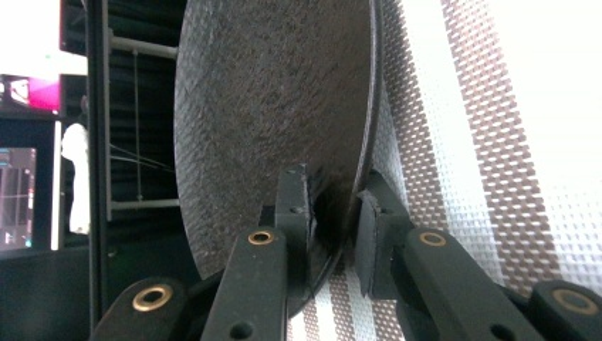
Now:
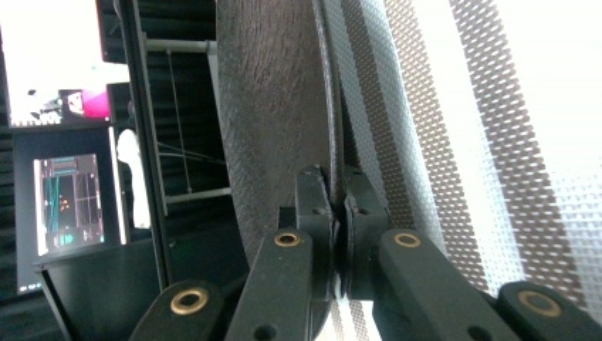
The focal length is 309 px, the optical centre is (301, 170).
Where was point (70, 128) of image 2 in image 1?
[8, 117]
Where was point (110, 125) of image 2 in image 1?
[57, 120]
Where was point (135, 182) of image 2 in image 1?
[78, 182]
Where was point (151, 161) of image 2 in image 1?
[99, 161]
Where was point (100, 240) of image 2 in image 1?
[25, 245]
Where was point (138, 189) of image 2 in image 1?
[80, 189]
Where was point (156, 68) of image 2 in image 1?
[120, 68]
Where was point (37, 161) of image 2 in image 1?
out of view
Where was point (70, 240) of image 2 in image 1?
out of view
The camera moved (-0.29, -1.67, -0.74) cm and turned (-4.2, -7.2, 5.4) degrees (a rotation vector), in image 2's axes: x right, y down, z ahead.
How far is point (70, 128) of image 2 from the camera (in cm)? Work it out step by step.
Match in image 1: (8, 117)
Lens distortion: small
Corrected for the turn = (8, 117) rotated by (4.2, 7.2, -5.4) degrees = (67, 124)
Parallax in y = 124 - 128 = -4 px, too small to triangulate
Depth ≈ 127.3 cm
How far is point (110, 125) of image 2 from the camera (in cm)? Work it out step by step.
Match in image 1: (57, 120)
Lens distortion: small
Corrected for the turn = (57, 120) rotated by (4.2, 7.2, -5.4) degrees = (108, 122)
Parallax in y = 122 - 125 = -3 px, too small to triangulate
Depth ≈ 132.1 cm
